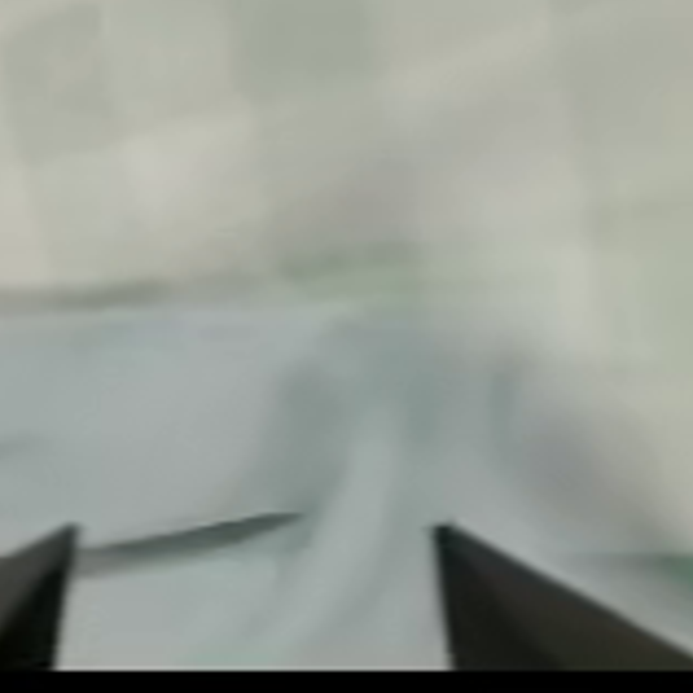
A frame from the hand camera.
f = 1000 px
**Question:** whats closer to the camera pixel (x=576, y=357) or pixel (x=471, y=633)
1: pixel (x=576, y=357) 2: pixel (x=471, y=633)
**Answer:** 2

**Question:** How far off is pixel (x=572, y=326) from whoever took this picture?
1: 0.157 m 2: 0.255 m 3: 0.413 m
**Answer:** 2

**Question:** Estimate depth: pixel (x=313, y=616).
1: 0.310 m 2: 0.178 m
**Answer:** 1

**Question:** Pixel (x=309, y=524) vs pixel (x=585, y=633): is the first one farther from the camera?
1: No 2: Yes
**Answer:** 2

